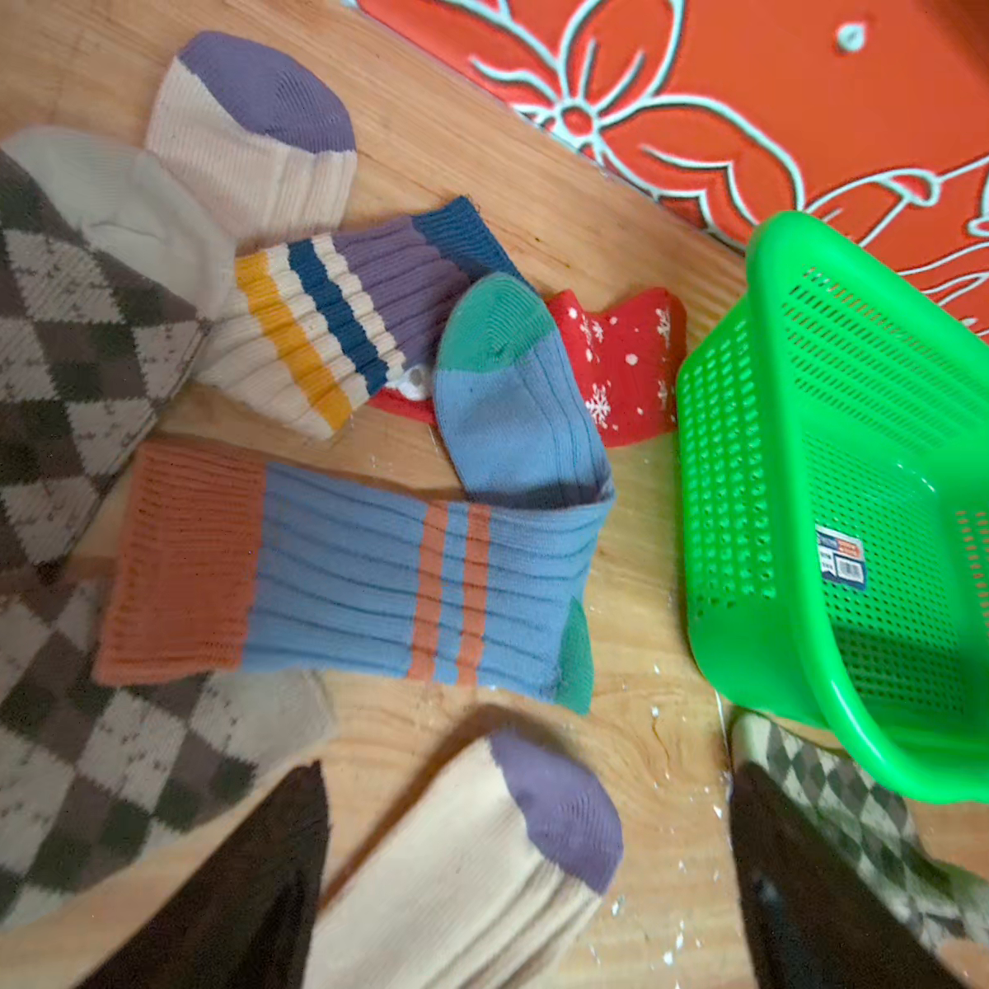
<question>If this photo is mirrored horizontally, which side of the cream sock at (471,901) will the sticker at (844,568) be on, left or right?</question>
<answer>Left.</answer>
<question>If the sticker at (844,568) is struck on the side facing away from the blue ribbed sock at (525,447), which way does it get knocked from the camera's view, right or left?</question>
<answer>Left.</answer>
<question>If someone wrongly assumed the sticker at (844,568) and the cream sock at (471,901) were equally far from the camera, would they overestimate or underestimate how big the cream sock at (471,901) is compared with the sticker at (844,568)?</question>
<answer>Overestimate.</answer>
